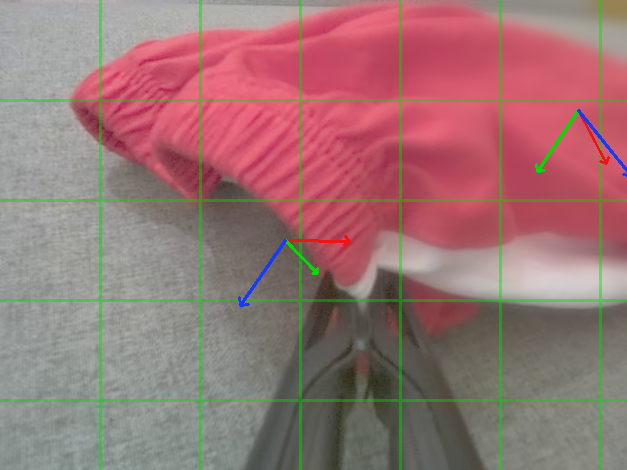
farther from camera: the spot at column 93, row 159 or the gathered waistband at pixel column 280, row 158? spot at column 93, row 159
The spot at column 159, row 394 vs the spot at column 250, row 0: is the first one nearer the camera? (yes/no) Yes.
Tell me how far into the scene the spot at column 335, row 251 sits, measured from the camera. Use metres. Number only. 0.091
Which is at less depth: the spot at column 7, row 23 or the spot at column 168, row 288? spot at column 168, row 288
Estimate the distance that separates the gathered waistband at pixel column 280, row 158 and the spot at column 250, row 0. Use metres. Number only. 0.429
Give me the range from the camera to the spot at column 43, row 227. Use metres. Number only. 0.136
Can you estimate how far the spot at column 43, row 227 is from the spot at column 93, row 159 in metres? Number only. 0.032
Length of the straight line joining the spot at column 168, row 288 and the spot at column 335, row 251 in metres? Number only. 0.054
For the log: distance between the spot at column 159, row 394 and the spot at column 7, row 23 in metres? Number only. 0.224
